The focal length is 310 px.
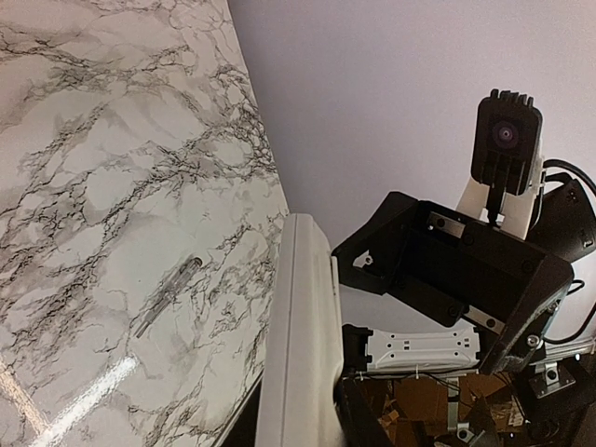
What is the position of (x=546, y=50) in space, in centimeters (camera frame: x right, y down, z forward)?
(46.8, -34.6, 41.3)

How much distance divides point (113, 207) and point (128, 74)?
16.9 cm

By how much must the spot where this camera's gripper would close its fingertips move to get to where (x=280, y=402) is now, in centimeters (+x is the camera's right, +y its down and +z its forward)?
(-0.6, -1.5, -3.1)

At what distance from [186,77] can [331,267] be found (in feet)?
1.37

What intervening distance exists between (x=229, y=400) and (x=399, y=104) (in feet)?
1.93

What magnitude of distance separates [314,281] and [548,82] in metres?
0.65

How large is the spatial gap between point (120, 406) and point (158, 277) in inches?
5.88

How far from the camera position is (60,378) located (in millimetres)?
196

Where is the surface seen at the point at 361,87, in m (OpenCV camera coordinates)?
(0.115, -0.282, 0.572)

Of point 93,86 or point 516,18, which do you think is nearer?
point 93,86

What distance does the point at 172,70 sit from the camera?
385 mm

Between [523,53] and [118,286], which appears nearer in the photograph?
[118,286]

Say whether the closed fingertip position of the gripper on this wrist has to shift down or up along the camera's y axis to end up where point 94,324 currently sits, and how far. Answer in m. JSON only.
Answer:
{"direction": "down", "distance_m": 0.036}

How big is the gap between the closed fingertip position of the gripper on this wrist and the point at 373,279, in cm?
10.2

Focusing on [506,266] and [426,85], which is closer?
[506,266]

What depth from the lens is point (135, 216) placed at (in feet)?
1.02

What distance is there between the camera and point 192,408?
1.069ft

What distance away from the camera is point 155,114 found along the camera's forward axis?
0.35m

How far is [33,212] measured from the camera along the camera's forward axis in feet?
0.67

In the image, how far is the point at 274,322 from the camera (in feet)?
0.28

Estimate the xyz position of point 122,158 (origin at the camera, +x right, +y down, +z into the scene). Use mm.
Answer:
(-200, -79, 301)

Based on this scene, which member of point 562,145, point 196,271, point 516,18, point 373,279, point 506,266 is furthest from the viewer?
point 562,145

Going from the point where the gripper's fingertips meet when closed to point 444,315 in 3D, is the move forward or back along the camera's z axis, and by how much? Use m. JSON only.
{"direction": "forward", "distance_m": 0.085}

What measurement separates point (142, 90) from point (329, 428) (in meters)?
0.41

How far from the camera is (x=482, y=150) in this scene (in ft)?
0.49

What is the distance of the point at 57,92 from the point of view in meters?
0.23

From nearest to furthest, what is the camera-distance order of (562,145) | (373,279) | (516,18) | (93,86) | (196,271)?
1. (373,279)
2. (93,86)
3. (196,271)
4. (516,18)
5. (562,145)
